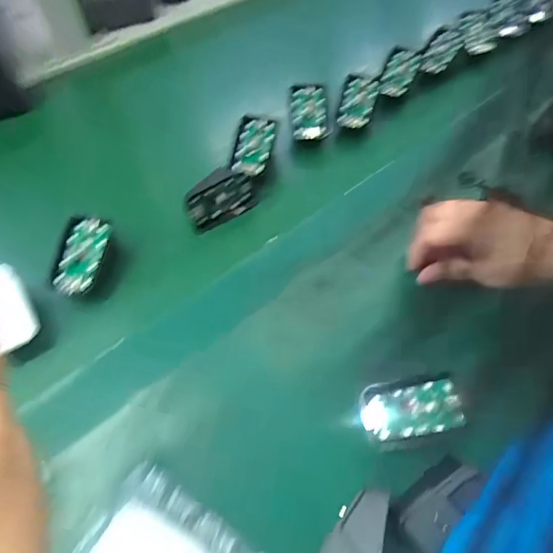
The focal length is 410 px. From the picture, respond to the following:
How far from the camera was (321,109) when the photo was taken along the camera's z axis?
46.4 cm

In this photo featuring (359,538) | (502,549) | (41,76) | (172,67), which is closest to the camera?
(502,549)

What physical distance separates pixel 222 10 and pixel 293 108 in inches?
11.48

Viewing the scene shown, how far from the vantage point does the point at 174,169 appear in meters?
0.857

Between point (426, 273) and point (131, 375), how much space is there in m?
0.269

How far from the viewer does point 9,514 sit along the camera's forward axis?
0.427 ft

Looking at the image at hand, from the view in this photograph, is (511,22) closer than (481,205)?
No

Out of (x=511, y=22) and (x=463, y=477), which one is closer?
(x=463, y=477)

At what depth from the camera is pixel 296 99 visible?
0.468 metres

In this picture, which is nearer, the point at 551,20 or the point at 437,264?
the point at 437,264

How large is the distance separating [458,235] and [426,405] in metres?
0.137

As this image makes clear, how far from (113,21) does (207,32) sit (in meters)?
0.152

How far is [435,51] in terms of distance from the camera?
53.8cm

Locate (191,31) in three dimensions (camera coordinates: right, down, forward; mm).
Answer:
(-129, -370, 625)

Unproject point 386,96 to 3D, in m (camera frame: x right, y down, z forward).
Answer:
(0.133, -0.217, 0.498)

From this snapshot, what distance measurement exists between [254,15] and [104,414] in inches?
25.67

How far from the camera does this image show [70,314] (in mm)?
360

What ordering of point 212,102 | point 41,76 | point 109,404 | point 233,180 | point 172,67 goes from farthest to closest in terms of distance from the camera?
point 212,102, point 172,67, point 41,76, point 233,180, point 109,404

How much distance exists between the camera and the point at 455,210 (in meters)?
0.346

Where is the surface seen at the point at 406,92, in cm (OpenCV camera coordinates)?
(16.0, -22.7, 50.9)

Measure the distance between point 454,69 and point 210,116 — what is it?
0.442m

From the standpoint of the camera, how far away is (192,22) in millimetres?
612

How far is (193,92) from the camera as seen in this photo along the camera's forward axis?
739mm
